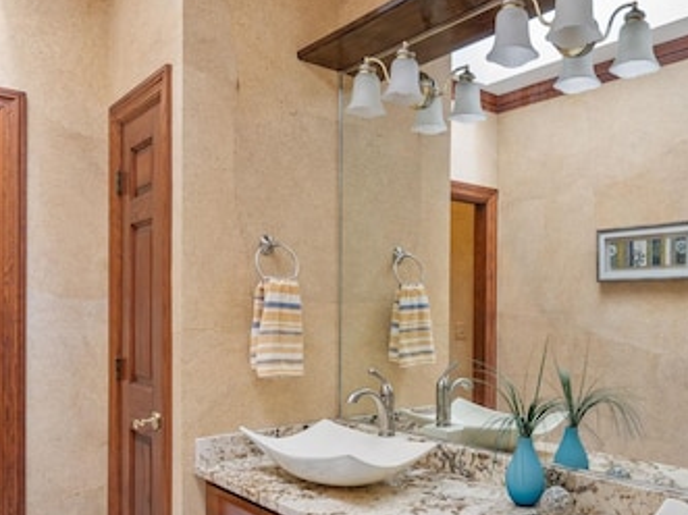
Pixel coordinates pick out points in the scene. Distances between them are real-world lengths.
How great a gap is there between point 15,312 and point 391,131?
61.6 inches

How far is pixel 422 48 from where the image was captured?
7.25 ft

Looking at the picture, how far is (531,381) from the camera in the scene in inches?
67.3

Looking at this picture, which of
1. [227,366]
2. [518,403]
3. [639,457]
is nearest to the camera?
[639,457]

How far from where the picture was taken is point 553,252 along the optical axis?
5.55ft

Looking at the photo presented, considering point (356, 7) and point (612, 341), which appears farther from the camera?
point (356, 7)

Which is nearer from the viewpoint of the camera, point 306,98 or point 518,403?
point 518,403

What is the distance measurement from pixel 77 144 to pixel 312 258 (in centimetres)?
108

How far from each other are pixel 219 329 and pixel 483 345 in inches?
35.2

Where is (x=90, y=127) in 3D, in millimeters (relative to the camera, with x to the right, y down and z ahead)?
(-995, -502, 2739)

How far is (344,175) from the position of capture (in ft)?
8.10

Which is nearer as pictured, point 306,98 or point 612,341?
point 612,341

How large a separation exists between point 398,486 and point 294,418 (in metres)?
0.64

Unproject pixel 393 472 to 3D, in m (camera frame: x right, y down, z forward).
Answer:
(0.14, 0.60, 1.66)

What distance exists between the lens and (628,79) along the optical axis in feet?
5.15

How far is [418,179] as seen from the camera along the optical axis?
223 cm

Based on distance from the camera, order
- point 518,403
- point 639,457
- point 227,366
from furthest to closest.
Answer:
point 227,366 > point 518,403 > point 639,457

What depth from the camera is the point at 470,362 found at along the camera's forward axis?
1926 mm

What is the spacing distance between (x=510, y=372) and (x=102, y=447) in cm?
177

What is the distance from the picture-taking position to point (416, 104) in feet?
7.35

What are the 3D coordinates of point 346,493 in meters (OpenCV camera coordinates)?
(0.01, 0.68, 1.71)

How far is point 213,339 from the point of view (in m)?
2.14

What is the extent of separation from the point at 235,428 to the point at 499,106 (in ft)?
4.51
